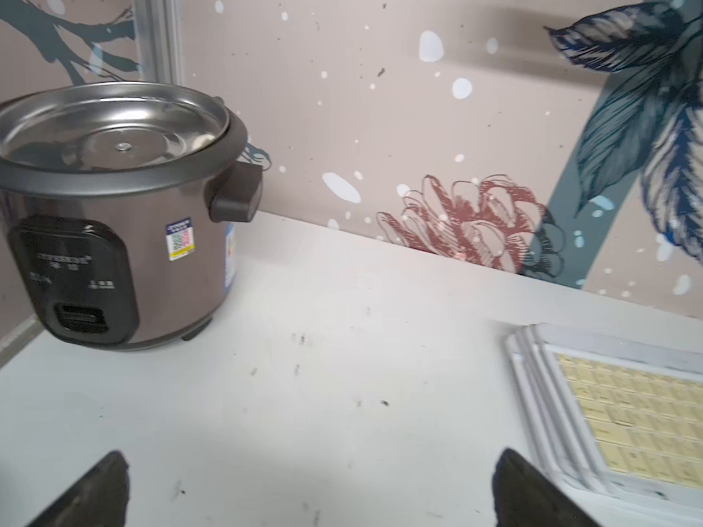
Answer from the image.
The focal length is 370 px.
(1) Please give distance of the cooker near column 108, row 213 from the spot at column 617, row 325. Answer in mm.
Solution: Approx. 540 millimetres
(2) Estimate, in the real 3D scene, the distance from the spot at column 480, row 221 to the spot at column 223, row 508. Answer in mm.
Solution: Approx. 446 millimetres
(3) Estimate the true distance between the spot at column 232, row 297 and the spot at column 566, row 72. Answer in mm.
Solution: Approx. 440 millimetres
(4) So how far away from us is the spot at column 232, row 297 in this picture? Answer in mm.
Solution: Approx. 393 millimetres
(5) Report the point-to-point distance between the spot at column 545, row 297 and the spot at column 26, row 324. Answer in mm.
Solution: Approx. 603 millimetres
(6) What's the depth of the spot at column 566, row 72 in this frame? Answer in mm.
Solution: Approx. 444 millimetres
